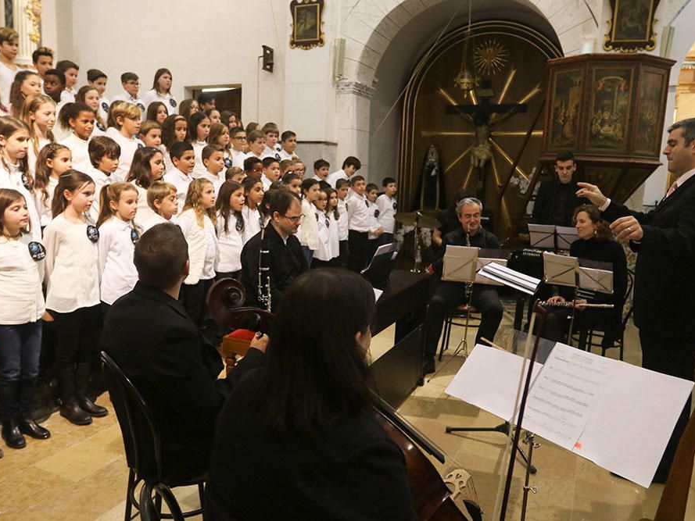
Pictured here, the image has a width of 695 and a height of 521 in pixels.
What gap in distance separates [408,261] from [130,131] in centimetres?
587

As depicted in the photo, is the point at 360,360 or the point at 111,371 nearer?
the point at 360,360

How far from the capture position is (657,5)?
22.0 ft

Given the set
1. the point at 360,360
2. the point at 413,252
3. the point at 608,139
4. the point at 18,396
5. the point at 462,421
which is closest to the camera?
the point at 360,360

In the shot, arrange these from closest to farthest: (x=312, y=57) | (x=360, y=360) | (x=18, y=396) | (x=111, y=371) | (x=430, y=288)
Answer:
1. (x=360, y=360)
2. (x=111, y=371)
3. (x=18, y=396)
4. (x=430, y=288)
5. (x=312, y=57)

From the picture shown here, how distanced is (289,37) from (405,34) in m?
1.98

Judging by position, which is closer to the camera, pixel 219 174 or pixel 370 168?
pixel 219 174

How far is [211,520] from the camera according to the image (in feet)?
4.36

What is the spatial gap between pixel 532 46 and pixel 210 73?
225 inches

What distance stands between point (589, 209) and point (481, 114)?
5849mm

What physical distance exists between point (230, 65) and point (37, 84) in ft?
17.2

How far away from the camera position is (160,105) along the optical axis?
655cm

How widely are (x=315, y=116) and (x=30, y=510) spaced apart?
23.7ft

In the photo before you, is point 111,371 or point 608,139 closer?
point 111,371

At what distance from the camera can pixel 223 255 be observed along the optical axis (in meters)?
5.01

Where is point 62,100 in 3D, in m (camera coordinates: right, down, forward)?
(-3.46, -1.95, 6.78)

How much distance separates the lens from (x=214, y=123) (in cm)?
661

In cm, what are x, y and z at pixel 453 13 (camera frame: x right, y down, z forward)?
(179, -415, 940)

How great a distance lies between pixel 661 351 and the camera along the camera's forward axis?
10.4 ft

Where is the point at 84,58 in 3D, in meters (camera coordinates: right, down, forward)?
(-5.26, -4.04, 11.16)

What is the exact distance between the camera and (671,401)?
185 cm

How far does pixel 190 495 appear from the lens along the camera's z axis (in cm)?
290

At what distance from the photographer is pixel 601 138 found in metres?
6.04
